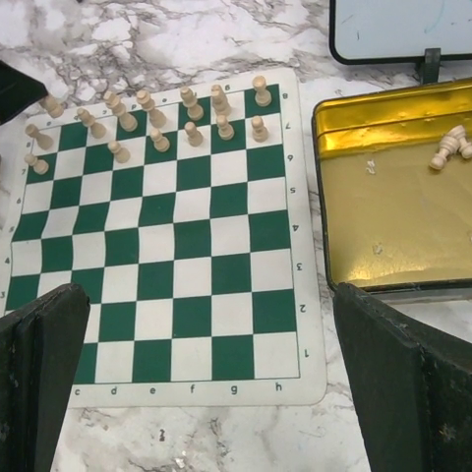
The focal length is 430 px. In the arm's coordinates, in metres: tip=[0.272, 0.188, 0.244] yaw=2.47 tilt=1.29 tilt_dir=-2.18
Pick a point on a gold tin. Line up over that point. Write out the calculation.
Gold tin: at (459, 231)
Where the gripper would land: (285, 367)
Gap right in the image ≈ 0.152 m
Gap up in the image ≈ 0.102 m
Image right, in the arm's axes = (cos(yaw), sin(yaw)) = (cos(2.47), sin(2.47)) = (-0.783, 0.622)
Image up, in the arm's axes = (-sin(yaw), cos(yaw)) = (-0.622, -0.783)
Move = gap right × image right + gap up × image up = 0.152 × (-0.783, 0.622) + 0.102 × (-0.622, -0.783) = (-0.182, 0.015) m
Target = tip + move = (0.272, 0.188) + (-0.182, 0.015) = (0.090, 0.203) m
Length of the move = √((-0.182)² + 0.015²) = 0.183 m
Lined up before the move (within 0.02 m)? 0.183 ≥ 0.02, so no
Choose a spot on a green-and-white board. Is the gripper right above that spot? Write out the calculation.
Green-and-white board: at (173, 228)
Where the gripper would land: (285, 367)
Gap right in the image ≈ -0.099 m
Gap up in the image ≈ 0.134 m
Image right, in the arm's axes = (cos(yaw), sin(yaw)) = (cos(2.47), sin(2.47)) = (-0.783, 0.622)
Image up, in the arm's axes = (-sin(yaw), cos(yaw)) = (-0.622, -0.783)
Move = gap right × image right + gap up × image up = -0.099 × (-0.783, 0.622) + 0.134 × (-0.622, -0.783) = (-0.006, -0.167) m
Target = tip + move = (0.272, 0.188) + (-0.006, -0.167) = (0.266, 0.021) m
Length of the move = √((-0.006)² + (-0.167)²) = 0.167 m
Lined up (within 0.02 m)? 0.167 ≥ 0.02, so no
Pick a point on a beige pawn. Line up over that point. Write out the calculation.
Beige pawn: at (42, 140)
Where the gripper would land: (285, 367)
Gap right in the image ≈ -0.259 m
Gap up in the image ≈ 0.260 m
Image right, in the arm's axes = (cos(yaw), sin(yaw)) = (cos(2.47), sin(2.47)) = (-0.783, 0.622)
Image up, in the arm's axes = (-sin(yaw), cos(yaw)) = (-0.622, -0.783)
Move = gap right × image right + gap up × image up = -0.259 × (-0.783, 0.622) + 0.260 × (-0.622, -0.783) = (0.041, -0.365) m
Target = tip + move = (0.272, 0.188) + (0.041, -0.365) = (0.313, -0.177) m
Length of the move = √(0.041² + (-0.365)²) = 0.367 m
Lined up before the move (within 0.02 m)? 0.367 ≥ 0.02, so no
